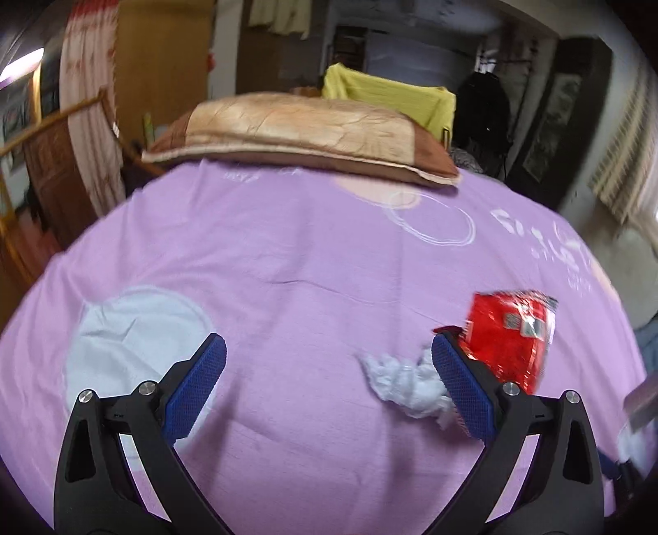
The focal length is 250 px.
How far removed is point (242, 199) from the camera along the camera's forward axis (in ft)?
1.027

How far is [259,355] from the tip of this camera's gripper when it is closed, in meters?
0.067

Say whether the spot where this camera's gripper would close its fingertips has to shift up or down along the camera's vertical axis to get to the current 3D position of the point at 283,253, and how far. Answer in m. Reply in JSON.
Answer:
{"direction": "up", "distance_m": 0.045}

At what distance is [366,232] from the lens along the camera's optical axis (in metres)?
0.292

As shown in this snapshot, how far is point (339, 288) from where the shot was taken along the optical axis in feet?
0.727

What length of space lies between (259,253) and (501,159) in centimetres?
238.9

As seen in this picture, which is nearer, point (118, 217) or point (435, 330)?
point (435, 330)

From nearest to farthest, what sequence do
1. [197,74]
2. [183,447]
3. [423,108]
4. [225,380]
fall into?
1. [183,447]
2. [225,380]
3. [423,108]
4. [197,74]

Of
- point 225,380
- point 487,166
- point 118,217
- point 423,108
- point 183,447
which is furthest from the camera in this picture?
point 487,166

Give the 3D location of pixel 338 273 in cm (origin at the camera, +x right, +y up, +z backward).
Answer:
(0.8, -0.9, -23.5)

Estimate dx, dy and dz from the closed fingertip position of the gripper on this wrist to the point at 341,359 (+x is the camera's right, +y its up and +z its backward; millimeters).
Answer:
(9, -33, -42)

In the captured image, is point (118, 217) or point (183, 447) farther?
point (118, 217)

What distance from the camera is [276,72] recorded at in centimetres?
163.2

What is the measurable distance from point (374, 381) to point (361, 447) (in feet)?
0.159

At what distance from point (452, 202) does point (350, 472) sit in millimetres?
423

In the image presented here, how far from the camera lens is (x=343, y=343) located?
0.182 metres

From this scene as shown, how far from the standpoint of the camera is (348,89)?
893 mm

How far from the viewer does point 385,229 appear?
0.996 ft

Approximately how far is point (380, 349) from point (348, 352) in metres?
0.026

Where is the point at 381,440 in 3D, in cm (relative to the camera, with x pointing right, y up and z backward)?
(3.3, -11.3, -13.1)

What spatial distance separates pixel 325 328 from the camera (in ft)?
0.623

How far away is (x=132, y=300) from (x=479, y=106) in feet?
8.054

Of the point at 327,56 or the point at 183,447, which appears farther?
the point at 327,56

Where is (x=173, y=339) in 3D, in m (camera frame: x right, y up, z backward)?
(-0.119, -0.057, -0.159)

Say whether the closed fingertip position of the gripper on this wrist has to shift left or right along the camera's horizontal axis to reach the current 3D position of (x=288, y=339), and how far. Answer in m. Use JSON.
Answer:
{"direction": "left", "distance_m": 0.030}

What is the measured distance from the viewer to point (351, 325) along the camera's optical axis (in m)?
0.195

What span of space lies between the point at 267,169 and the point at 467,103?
2209 mm
